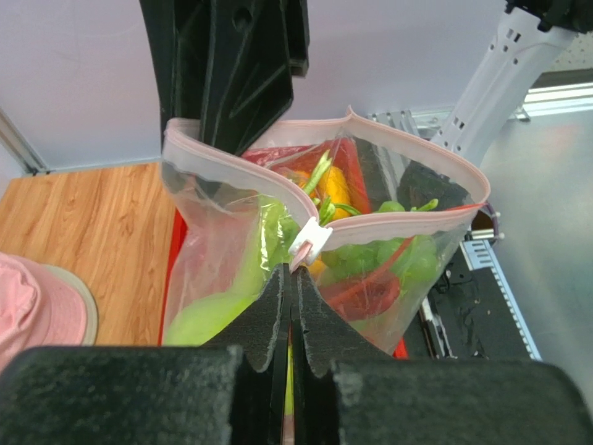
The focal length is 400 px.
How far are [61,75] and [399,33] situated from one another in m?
0.614

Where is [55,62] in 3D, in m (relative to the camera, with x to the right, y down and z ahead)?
(-0.426, -0.284, 0.703)

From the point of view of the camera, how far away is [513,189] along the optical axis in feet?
2.258

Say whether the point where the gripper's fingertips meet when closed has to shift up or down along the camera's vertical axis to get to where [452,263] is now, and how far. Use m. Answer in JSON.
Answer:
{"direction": "down", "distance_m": 0.041}

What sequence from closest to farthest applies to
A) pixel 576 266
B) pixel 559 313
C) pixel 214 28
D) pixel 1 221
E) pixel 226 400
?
pixel 226 400, pixel 214 28, pixel 559 313, pixel 576 266, pixel 1 221

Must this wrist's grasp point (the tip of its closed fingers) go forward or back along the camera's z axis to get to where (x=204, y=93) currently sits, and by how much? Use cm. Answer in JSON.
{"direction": "forward", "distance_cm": 4.8}

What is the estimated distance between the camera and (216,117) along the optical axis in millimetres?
185

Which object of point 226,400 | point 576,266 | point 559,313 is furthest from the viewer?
point 576,266

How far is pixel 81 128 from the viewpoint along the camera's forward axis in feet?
2.671

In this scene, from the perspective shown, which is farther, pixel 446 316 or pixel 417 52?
pixel 417 52

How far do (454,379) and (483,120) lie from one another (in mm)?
493

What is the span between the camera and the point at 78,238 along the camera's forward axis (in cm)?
70.0

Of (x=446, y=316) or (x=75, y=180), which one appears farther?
(x=75, y=180)

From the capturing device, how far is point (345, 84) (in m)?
0.782

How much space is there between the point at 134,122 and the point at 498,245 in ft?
2.336

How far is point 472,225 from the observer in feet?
2.087

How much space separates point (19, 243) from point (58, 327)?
0.852ft

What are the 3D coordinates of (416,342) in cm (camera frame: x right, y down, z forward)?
(16.4, 16.6, 55.1)

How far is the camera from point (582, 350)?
512 millimetres

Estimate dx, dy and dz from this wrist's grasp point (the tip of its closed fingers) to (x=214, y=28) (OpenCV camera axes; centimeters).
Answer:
(-3.4, -10.5, 2.6)

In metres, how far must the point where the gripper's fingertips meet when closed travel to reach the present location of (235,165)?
0.059

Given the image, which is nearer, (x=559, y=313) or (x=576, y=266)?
(x=559, y=313)

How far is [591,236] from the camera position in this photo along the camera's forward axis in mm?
617

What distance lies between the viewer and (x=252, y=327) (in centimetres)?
8.8

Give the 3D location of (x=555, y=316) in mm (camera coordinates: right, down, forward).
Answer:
(353, 128, 544)

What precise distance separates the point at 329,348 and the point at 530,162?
0.782 m

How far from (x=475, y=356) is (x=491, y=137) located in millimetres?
277
